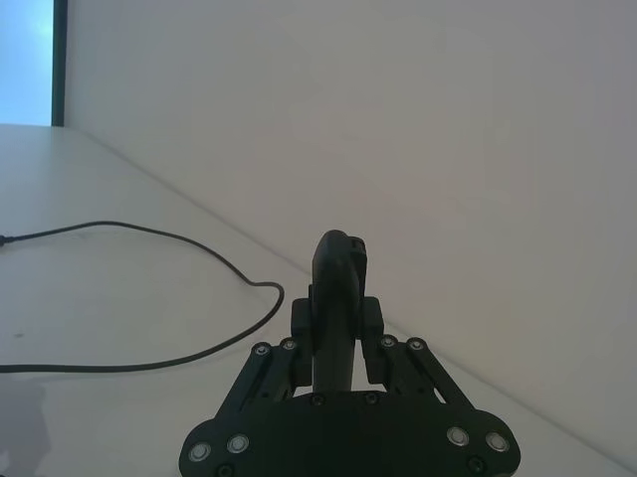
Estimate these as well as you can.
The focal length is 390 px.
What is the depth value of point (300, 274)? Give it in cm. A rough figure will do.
55 centimeters

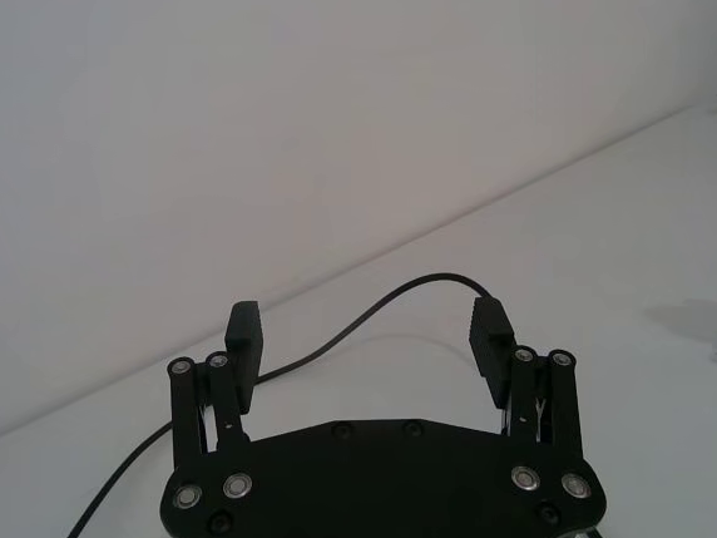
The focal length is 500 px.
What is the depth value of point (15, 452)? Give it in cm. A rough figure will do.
38 centimeters

